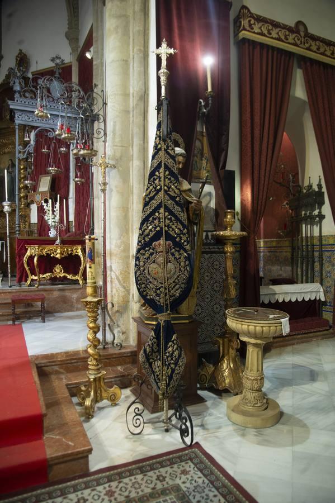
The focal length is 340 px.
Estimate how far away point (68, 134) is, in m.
4.738
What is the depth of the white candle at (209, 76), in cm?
377.9
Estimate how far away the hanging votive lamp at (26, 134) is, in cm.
867.2
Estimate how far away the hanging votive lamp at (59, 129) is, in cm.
503.9
